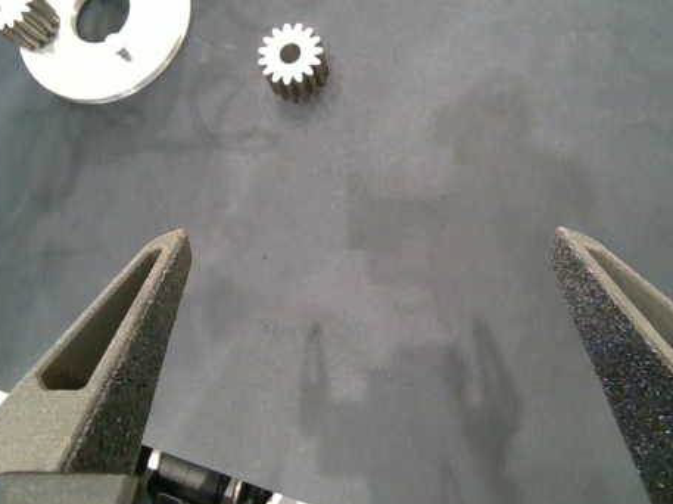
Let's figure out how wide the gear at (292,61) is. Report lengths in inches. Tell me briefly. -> Best guess: 1.6 in.
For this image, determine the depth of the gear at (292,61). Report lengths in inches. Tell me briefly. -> Approximately 12.3 in.
